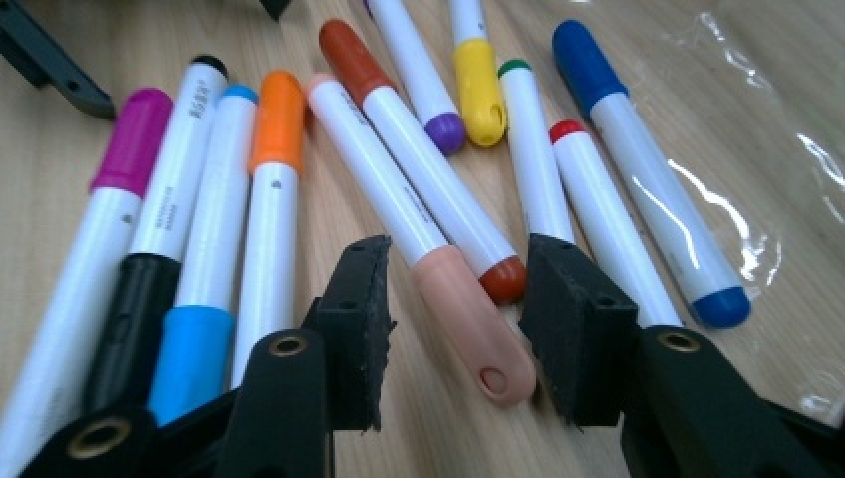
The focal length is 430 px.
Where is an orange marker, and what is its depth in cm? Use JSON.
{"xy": [266, 311], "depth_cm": 11.9}
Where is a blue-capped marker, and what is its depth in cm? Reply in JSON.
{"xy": [700, 265], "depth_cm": 13.1}
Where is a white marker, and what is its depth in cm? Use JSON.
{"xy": [495, 355], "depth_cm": 11.4}
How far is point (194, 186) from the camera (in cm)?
13.9
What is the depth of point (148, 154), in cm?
14.2
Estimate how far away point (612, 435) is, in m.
0.12
